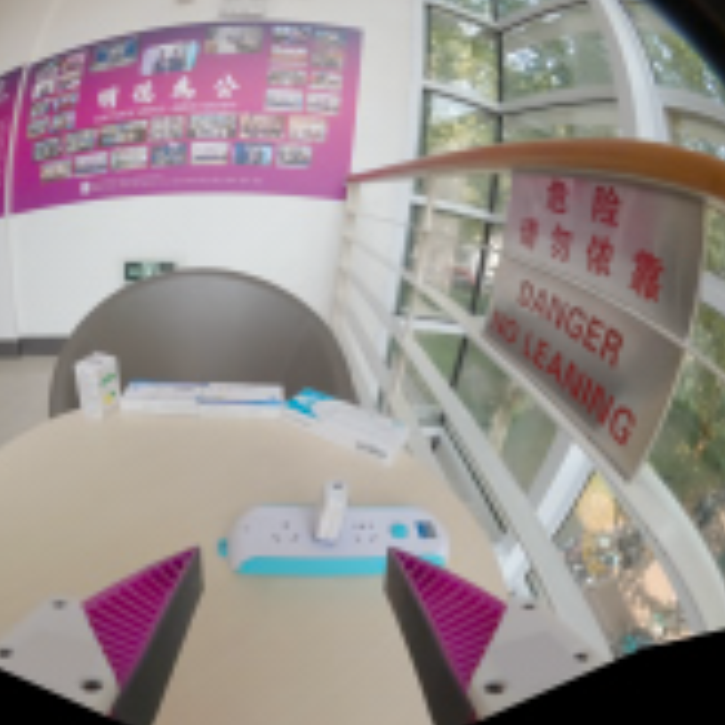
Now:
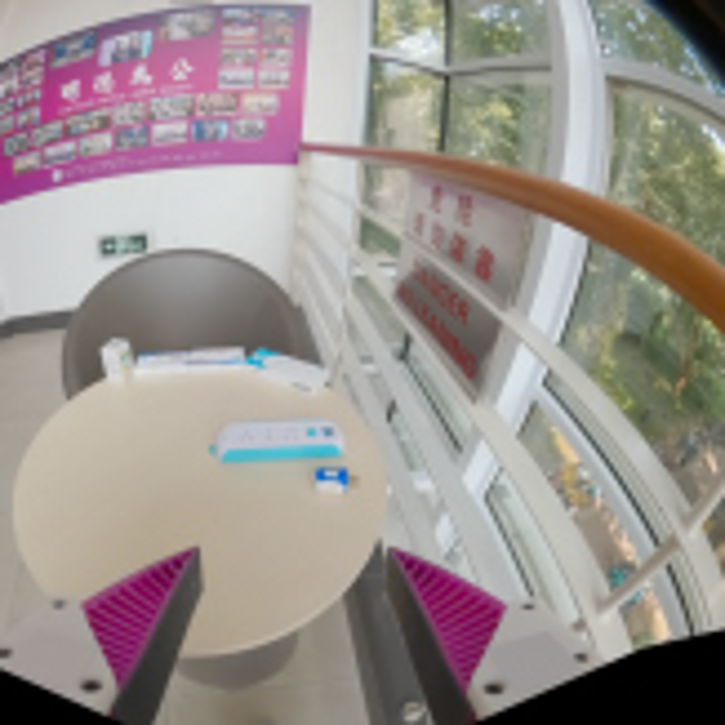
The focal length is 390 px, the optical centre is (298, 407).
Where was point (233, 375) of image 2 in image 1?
[266, 423]
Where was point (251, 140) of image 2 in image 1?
[295, 167]
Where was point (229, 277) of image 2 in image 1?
[264, 305]
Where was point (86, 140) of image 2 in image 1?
[120, 152]
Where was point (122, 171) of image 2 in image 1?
[154, 189]
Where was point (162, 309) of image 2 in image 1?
[180, 336]
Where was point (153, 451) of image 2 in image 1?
[123, 533]
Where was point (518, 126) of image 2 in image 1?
hidden
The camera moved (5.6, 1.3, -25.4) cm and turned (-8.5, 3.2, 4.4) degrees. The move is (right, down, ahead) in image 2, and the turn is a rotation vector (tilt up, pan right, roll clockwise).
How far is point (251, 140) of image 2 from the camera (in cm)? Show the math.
In image 1: (295, 167)
Lens distortion: too large to triangulate
Depth by eye: about 187.7 cm
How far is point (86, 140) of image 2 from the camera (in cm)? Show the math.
In image 1: (120, 152)
Lens distortion: too large to triangulate
Depth by eye: about 165.8 cm
